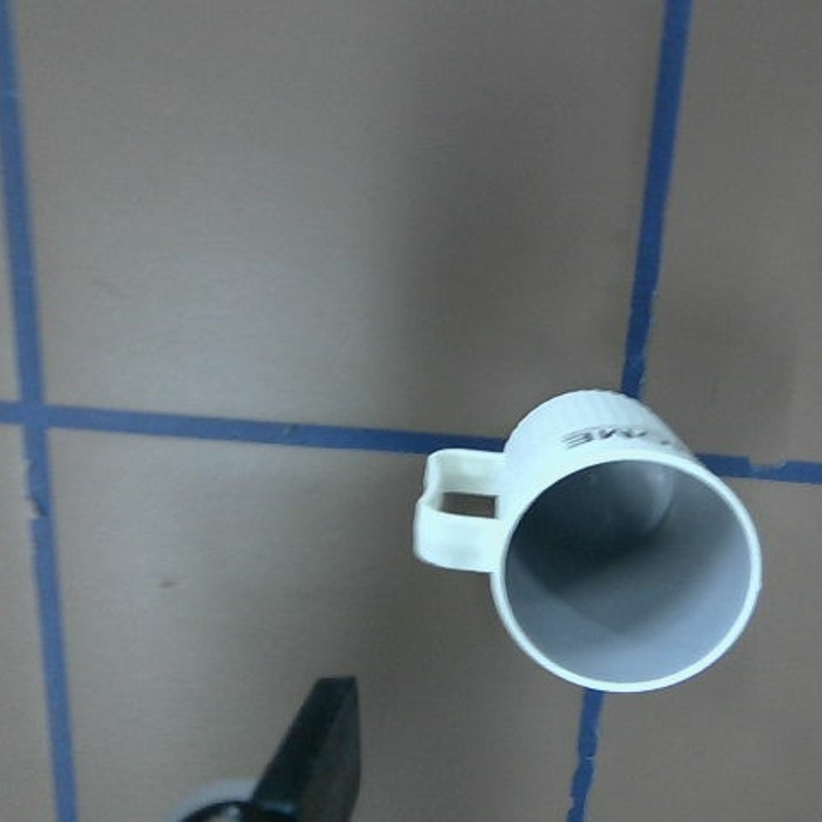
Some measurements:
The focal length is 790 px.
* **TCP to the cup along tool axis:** 19.5 cm.
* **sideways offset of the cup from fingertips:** 2.4 cm to the right.
